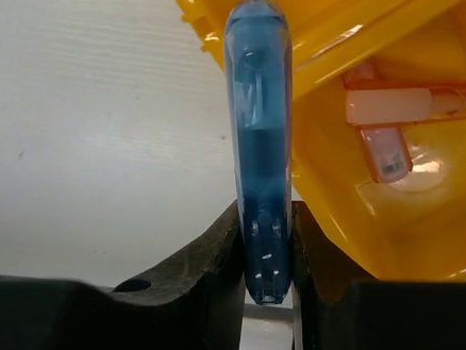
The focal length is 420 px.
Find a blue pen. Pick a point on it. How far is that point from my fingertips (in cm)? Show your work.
Where the fingertips would meet: pixel (269, 210), depth ≈ 14.9 cm
Blue pen: pixel (259, 50), depth ≈ 7.8 cm
Ahead = object depth - fingertip depth = 7.8 - 14.9 = -7.1 cm
Right of the fingertips ≈ 0.1 cm
Down from the fingertips ≈ -3.9 cm
Total distance = √(ahead² + right² + down²) = √((-7.1)² + 0.1² + (-3.9)²) = 8.1 cm
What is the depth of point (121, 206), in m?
0.299
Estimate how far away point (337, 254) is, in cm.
9.3
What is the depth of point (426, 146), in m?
0.263
